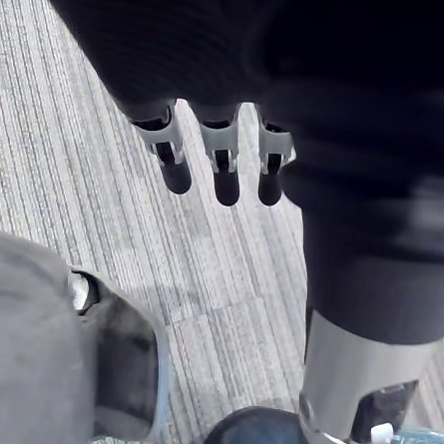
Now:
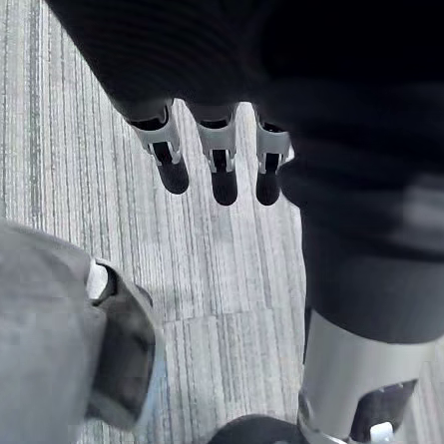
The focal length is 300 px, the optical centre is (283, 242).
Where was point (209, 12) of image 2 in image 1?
on the gripper
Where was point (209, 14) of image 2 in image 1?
on the gripper
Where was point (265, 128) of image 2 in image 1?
on the gripper
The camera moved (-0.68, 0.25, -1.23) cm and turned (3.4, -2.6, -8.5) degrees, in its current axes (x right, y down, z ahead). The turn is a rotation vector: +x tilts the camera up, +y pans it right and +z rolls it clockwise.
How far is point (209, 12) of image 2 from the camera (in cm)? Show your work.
Match in image 1: it moves with the camera, so can't triangulate
Depth by eye ≈ 5.7 cm
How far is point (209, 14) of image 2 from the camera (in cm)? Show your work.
Match in image 1: it moves with the camera, so can't triangulate
Depth by eye ≈ 5.7 cm
